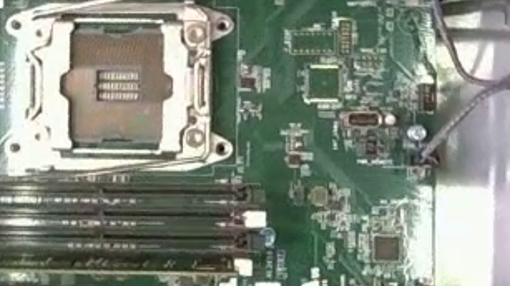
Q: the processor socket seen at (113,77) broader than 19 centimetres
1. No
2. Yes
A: 1
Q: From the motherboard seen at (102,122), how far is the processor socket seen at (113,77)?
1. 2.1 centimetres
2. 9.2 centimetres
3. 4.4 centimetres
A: 1
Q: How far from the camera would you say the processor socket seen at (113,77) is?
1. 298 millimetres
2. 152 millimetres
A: 1
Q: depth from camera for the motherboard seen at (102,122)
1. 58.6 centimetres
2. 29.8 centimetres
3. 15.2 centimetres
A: 2
